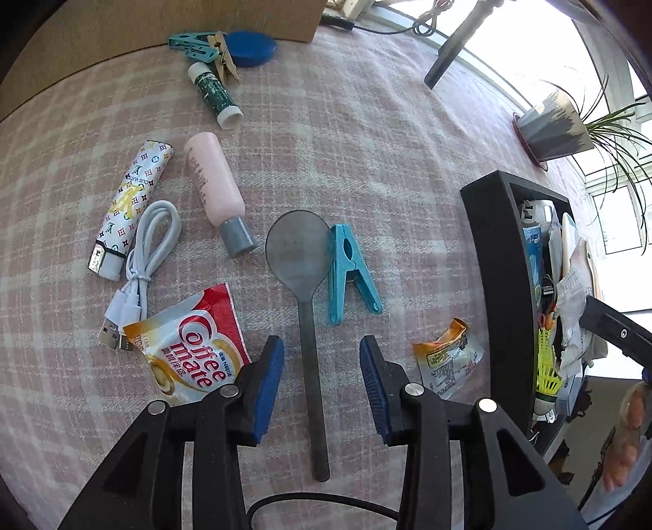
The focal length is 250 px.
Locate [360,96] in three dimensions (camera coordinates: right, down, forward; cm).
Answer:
(2.9, -14.1, 16.0)

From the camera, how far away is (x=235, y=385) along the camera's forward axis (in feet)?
0.27

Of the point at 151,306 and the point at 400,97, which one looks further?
the point at 400,97

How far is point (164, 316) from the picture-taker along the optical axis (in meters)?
0.10

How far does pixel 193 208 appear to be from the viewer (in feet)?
0.37

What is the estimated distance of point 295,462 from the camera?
112 millimetres

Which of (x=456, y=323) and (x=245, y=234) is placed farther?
(x=456, y=323)

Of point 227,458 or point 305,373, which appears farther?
point 305,373

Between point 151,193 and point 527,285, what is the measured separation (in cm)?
25.3

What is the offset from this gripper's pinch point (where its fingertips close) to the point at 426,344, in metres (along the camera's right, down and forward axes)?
(0.065, 0.009, 0.016)

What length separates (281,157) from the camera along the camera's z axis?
0.431 ft

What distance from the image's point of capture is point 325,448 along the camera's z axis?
11.8cm

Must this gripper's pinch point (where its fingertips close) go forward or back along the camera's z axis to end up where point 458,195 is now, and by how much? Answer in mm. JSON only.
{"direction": "forward", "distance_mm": 50}

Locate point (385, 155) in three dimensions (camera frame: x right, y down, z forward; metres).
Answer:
(0.043, -0.084, 0.158)

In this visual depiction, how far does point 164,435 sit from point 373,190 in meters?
0.16

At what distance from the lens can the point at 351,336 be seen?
0.13 metres

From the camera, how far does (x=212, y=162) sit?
11.0 cm

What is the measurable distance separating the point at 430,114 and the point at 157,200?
0.23 metres

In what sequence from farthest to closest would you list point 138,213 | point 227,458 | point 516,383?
point 516,383, point 138,213, point 227,458

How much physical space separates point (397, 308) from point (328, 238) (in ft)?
0.19

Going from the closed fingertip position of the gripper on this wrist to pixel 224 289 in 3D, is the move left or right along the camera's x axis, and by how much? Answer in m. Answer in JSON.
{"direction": "left", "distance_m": 0.045}

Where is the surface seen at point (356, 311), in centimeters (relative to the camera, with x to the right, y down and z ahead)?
(1.8, 1.9, 13.6)

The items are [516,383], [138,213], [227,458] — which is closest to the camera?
[227,458]

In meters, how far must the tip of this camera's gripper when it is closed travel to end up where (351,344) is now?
0.02

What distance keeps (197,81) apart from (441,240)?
202 mm

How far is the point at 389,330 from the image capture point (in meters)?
0.14

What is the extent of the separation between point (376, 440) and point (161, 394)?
0.415 feet
